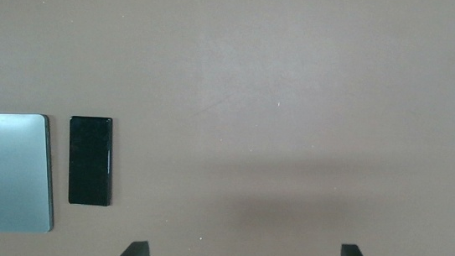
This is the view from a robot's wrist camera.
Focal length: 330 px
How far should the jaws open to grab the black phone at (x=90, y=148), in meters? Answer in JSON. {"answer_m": 0.074}
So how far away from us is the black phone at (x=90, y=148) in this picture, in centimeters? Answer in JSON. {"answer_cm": 56.8}
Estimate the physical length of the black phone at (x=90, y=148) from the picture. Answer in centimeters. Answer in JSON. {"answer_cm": 15.6}
